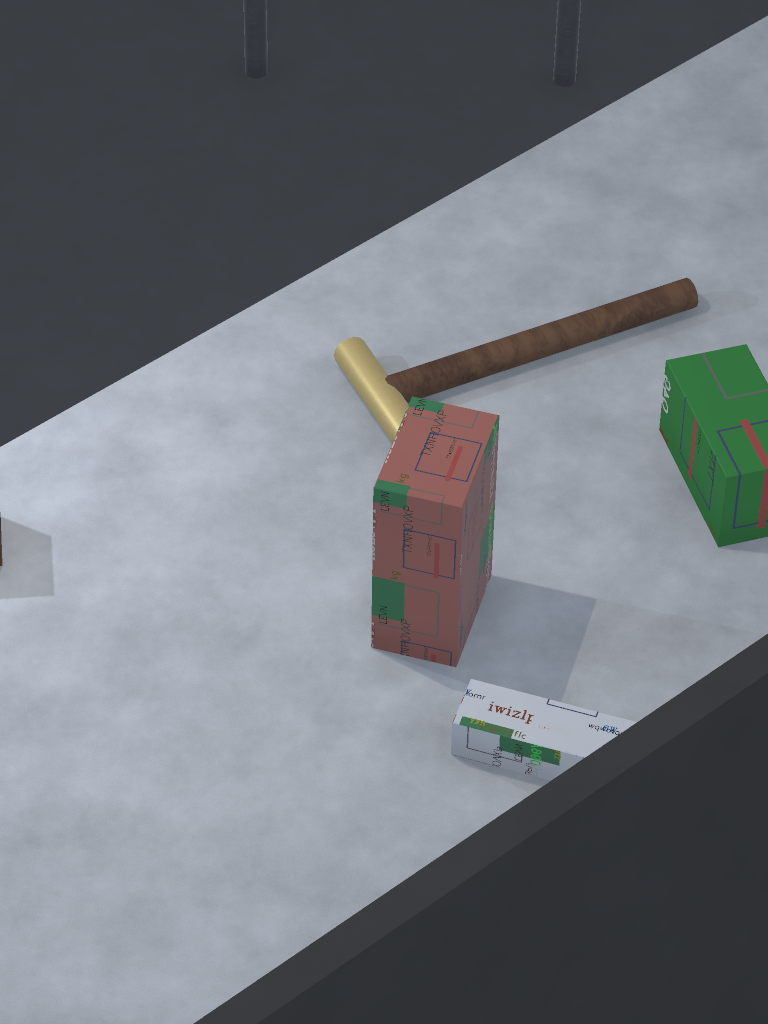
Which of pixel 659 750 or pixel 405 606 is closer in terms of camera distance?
pixel 659 750

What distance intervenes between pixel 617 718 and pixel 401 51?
2.023m

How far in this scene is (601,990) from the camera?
1.919 m

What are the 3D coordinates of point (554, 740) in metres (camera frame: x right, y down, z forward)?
(0.117, 0.157, 2.362)

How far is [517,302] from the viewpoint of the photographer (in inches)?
107.23

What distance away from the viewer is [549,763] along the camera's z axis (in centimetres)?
236.9

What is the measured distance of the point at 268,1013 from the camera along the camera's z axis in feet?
5.492

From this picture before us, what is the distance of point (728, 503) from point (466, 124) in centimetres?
173.1

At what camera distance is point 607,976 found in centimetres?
191.4

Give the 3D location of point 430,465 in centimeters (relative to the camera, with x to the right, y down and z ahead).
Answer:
(3.2, -3.2, 236.2)

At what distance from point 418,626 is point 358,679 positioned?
0.191ft

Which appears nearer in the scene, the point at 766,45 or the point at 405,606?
the point at 405,606

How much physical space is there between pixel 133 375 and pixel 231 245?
1.365m

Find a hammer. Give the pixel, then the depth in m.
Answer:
(501, 352), 2.649 m

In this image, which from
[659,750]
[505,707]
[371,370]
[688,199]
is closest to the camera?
[659,750]

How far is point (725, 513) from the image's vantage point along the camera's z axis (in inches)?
98.98

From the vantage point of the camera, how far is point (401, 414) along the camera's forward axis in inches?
102.21

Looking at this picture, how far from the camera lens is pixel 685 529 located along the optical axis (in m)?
2.553
